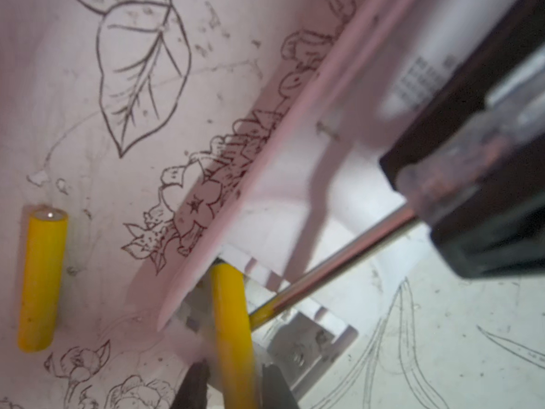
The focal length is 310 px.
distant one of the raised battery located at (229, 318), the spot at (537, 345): The spot at (537, 345).
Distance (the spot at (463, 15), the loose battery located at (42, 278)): 12.9 cm.
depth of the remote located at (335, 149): 8.4 cm.
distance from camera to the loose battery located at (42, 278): 8.6 cm.
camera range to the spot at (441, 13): 7.8 cm.
